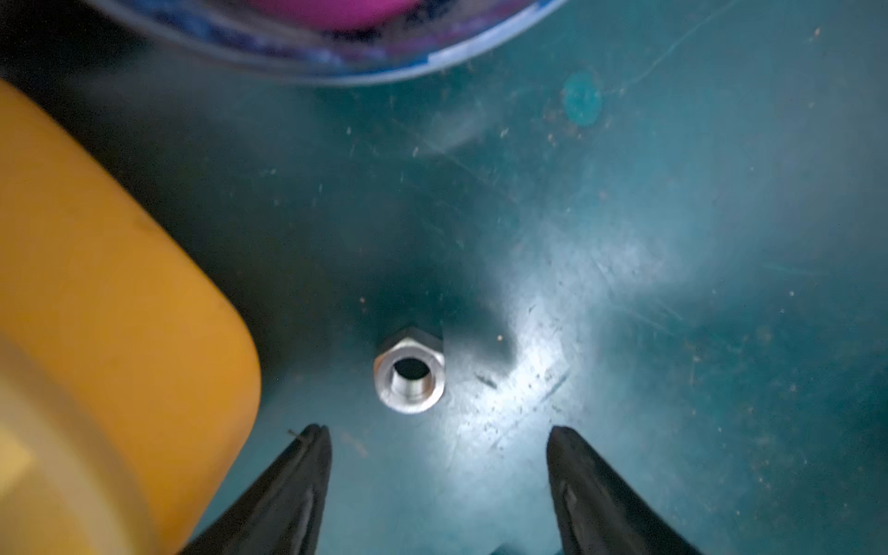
1. Please estimate the fingertips' distance from the silver nut at [408, 365]. I need it in inches.
1.0 in
